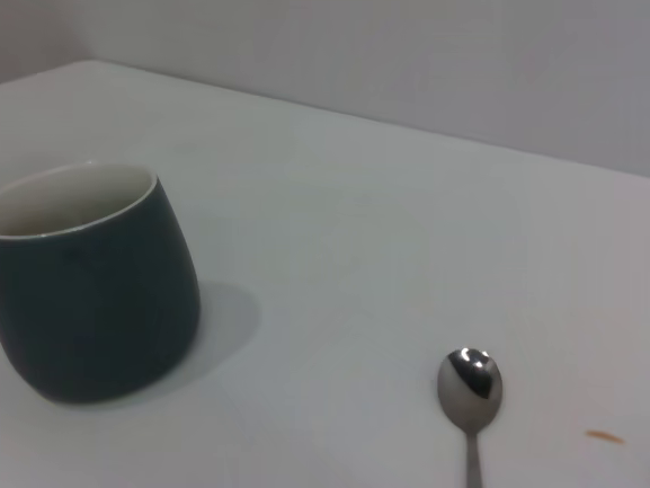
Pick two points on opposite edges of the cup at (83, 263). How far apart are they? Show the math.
True size ≈ 11.3 cm
Edges: (52, 170), (126, 393)
Size in the image = sqrt((126 - 52)^2 + (393 - 170)^2) = 235 px
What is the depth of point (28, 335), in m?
0.296
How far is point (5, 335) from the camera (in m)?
0.309
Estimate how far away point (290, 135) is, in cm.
58.1
